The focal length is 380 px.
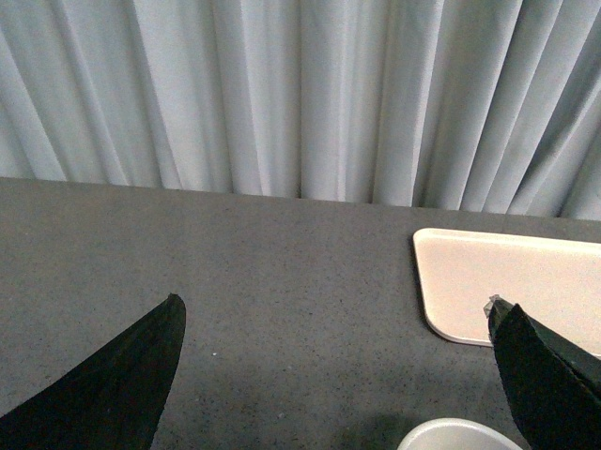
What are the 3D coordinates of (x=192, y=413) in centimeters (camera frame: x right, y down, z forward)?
(-9.3, 16.0, 32.4)

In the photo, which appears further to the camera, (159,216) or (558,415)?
(159,216)

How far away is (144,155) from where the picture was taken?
69.7cm

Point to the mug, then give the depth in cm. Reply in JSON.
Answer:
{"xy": [454, 433], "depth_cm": 25.0}

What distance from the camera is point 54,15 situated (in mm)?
558

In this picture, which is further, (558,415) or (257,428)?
(257,428)

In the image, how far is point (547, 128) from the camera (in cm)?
55.6

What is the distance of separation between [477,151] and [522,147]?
0.208ft

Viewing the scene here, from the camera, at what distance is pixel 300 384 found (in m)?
0.351

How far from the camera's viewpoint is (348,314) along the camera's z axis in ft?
1.425

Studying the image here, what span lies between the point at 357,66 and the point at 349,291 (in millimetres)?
342

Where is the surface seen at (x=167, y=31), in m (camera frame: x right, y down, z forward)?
(-0.197, -0.296, 0.552)

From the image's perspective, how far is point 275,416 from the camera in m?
0.323

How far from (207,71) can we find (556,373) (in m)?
0.634

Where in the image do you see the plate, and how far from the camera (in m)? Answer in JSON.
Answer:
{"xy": [498, 273], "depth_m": 0.505}

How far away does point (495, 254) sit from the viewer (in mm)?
542

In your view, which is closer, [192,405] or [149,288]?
[192,405]

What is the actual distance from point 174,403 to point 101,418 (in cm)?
30.1

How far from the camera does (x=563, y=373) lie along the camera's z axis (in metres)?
0.073
